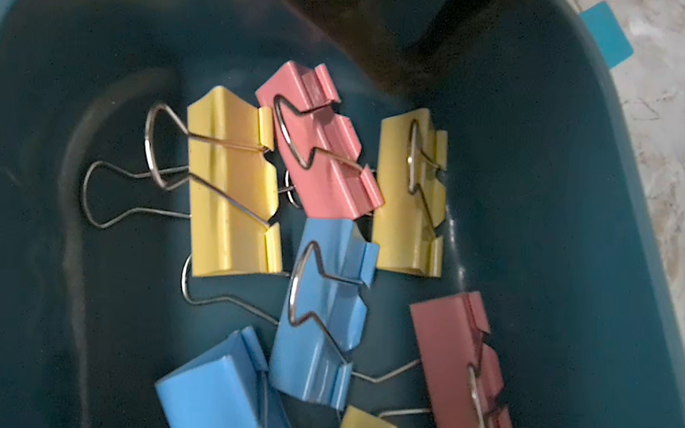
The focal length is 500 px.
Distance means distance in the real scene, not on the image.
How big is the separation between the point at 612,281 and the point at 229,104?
118 mm

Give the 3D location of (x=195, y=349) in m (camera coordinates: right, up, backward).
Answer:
(-0.046, -0.038, -0.151)

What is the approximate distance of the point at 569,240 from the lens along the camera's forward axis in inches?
6.35

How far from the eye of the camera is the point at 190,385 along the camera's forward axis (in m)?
0.131

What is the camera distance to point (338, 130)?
17.1cm

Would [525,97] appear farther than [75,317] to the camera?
Yes

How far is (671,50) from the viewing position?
28.2 centimetres

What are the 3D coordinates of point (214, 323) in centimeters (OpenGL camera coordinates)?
(-4.1, -3.1, -15.4)

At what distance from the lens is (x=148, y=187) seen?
0.151 meters

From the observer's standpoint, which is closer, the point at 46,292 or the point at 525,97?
the point at 46,292

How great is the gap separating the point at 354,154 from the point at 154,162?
0.067 m

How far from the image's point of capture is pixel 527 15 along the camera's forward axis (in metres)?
0.153

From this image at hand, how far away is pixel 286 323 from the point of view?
157 mm

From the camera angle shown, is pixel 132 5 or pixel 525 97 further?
pixel 525 97

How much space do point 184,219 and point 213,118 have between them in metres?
0.032

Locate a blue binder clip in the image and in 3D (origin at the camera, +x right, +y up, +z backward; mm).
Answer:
(216, 411), at (-34, -48, -130)

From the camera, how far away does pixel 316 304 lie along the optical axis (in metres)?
0.159

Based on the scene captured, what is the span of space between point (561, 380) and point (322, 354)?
0.073 metres
